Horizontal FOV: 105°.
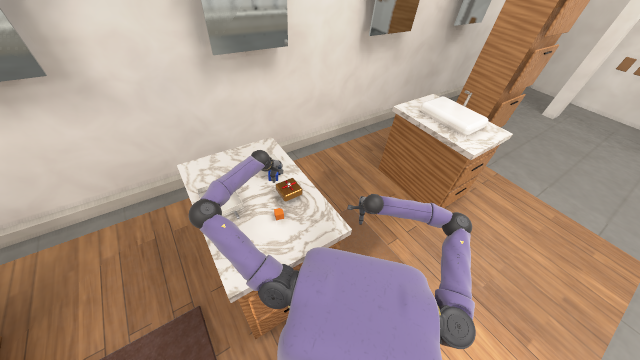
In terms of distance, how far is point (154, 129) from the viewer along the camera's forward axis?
213.0 centimetres

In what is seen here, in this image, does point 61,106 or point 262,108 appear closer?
point 61,106

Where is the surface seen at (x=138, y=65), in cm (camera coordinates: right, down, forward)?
(-132.7, -83.7, 180.1)

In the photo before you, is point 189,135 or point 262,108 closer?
point 189,135

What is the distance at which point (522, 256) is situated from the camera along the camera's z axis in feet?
7.30

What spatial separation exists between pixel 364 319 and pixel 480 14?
4.33m

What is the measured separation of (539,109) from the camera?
4.48 meters

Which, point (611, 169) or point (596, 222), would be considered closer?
point (596, 222)

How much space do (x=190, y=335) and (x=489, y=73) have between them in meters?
3.93

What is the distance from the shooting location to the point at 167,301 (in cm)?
175.6

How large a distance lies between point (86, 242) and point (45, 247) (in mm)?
302

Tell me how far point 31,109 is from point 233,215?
162.0cm

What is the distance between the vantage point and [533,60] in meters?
2.69

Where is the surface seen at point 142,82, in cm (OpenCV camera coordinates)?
(-135.3, -74.3, 187.7)

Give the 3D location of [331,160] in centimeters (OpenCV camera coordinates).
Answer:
(14.0, -23.8, 300.6)

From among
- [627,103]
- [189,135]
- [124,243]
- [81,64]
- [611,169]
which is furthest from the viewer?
[627,103]

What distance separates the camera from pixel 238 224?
1.28 m

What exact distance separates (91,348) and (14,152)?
1.44 meters

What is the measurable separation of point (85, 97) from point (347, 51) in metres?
2.37

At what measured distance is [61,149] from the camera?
1.85 metres

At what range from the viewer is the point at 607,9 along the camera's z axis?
4.04 m

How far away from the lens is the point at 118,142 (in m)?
2.04

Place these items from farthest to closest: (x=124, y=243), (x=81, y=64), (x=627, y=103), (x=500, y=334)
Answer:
(x=627, y=103)
(x=124, y=243)
(x=500, y=334)
(x=81, y=64)
